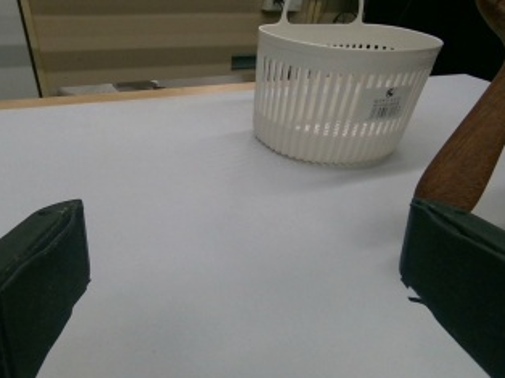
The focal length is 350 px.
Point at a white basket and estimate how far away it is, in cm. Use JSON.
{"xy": [341, 73], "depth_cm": 26.4}
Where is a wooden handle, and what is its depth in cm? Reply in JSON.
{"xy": [452, 182], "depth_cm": 19.5}
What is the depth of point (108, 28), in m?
1.306
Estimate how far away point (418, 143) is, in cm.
36.1
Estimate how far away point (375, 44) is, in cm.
35.8
